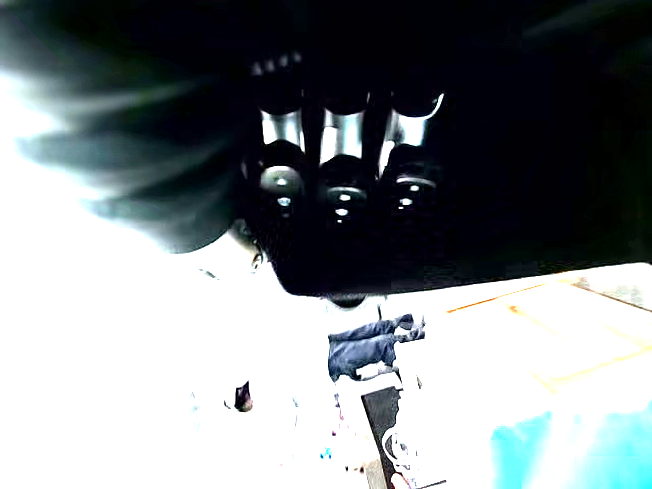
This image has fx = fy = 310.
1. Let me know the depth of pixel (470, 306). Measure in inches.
34.5 in
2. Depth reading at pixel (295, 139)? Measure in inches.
2.9 in
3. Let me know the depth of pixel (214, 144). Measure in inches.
2.6 in
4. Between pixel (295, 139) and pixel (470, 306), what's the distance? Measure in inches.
36.7 in
